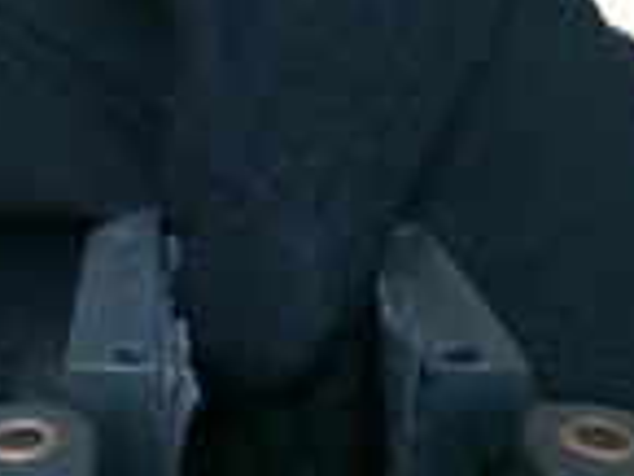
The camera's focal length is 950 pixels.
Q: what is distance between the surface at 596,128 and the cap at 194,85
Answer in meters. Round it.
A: 0.07 meters
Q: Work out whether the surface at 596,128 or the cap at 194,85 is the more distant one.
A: the surface at 596,128
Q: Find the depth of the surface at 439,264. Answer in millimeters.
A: 102 millimeters
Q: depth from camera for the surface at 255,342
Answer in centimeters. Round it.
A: 10 centimeters
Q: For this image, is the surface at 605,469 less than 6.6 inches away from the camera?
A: yes
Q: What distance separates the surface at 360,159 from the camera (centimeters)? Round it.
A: 12 centimeters
